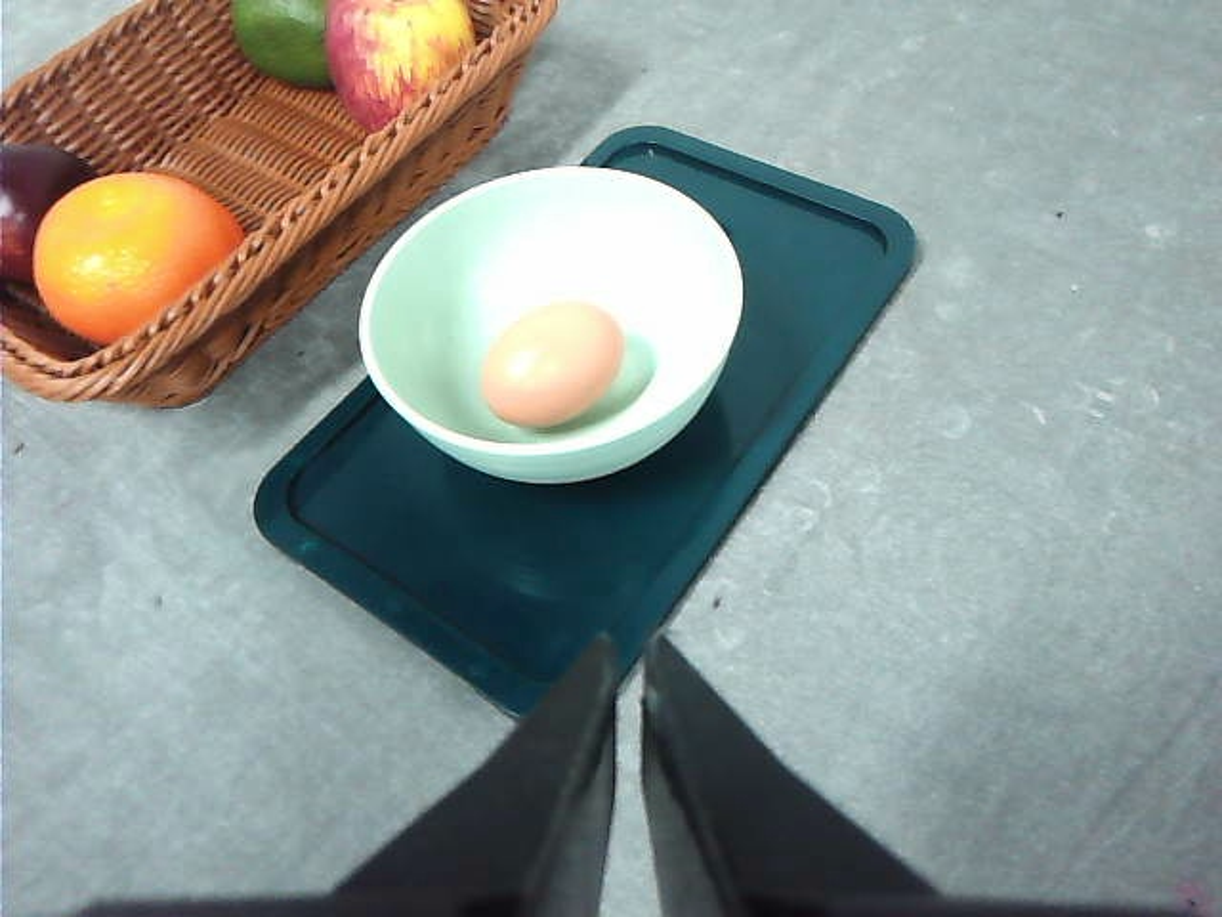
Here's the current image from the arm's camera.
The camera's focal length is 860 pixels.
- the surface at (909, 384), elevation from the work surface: 0 cm
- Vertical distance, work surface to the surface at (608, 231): 4 cm
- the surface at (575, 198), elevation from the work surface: 5 cm
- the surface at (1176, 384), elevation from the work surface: 0 cm
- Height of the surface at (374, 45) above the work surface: 7 cm
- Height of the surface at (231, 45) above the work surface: 3 cm
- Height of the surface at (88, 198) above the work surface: 7 cm
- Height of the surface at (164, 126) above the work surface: 2 cm
